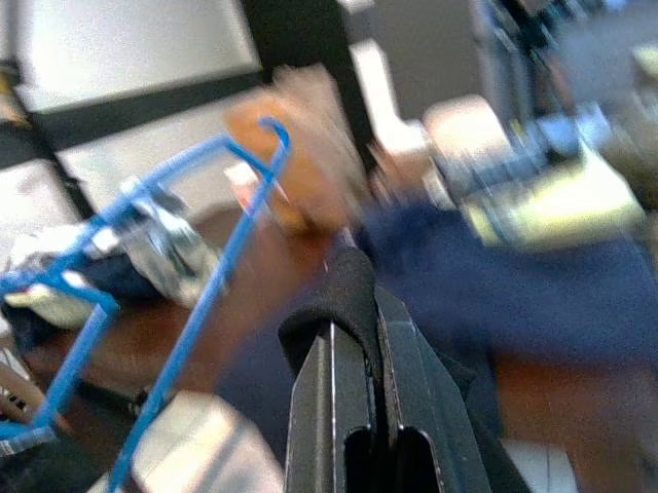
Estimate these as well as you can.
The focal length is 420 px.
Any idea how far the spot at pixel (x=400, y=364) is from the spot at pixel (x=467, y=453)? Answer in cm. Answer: About 1.7cm.
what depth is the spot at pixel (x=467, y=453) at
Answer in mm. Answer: About 64mm.
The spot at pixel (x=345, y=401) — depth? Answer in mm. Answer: About 68mm.
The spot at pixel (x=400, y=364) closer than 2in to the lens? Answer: No.
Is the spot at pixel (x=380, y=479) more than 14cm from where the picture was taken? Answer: No.
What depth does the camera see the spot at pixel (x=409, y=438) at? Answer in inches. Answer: About 2.5in.
